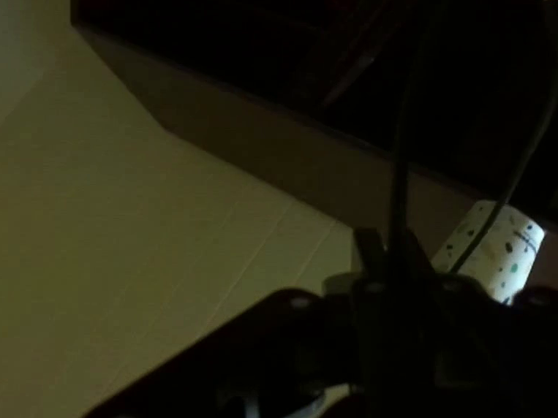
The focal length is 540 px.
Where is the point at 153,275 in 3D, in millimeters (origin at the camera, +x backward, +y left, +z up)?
(-901, 209, -110)

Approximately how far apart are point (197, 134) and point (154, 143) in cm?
18.1

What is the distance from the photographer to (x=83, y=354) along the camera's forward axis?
0.891m

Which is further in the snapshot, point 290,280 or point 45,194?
point 45,194

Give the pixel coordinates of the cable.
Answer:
[398, 194]

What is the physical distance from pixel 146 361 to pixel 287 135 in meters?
0.455

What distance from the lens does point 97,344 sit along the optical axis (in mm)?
888

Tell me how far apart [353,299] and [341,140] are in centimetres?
42.6

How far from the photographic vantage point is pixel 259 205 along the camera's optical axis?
87.9 cm

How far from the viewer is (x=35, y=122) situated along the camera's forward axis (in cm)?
114.0

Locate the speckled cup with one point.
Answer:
(512, 251)

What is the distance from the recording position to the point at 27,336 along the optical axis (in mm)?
939

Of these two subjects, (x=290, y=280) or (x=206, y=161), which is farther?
(x=206, y=161)

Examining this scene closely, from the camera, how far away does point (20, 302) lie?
0.969 m

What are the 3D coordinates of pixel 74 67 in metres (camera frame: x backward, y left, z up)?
(-1.168, 0.442, 0.308)

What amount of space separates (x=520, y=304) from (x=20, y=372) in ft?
3.167

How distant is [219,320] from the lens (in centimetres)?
83.3

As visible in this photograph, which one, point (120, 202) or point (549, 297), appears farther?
point (120, 202)

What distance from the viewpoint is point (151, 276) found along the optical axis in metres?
0.901
